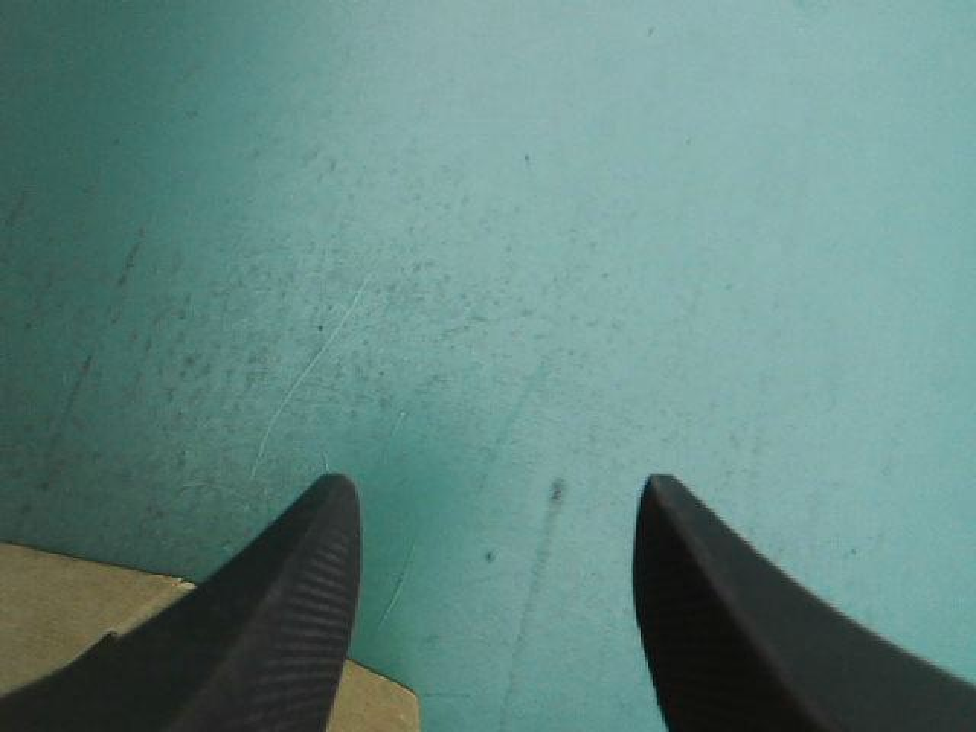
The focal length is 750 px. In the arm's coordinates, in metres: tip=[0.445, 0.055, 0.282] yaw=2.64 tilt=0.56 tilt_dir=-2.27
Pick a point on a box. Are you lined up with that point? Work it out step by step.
Box: pixel (93, 610)
Where the gripper would land: (430, 492)
Offset right in the picture ≈ -0.123 m
Offset up in the picture ≈ -0.044 m
Picture right, in the arm's axes = (cos(yaw), sin(yaw)) = (cos(2.64), sin(2.64)) = (-0.877, 0.481)
Picture up, in the arm's axes = (-sin(yaw), cos(yaw)) = (-0.481, -0.877)
Move = offset right * picture right + offset up * picture up = -0.123 * (-0.877, 0.481) + (-0.044) * (-0.481, -0.877) = (0.129, -0.021) m
Target = tip + move = (0.445, 0.055) + (0.129, -0.021) = (0.574, 0.034) m
Length of the move = sqrt(0.129^2 + (-0.021)^2) = 0.131 m
Lined up (within 0.02 m)? 0.131 >= 0.02, so no
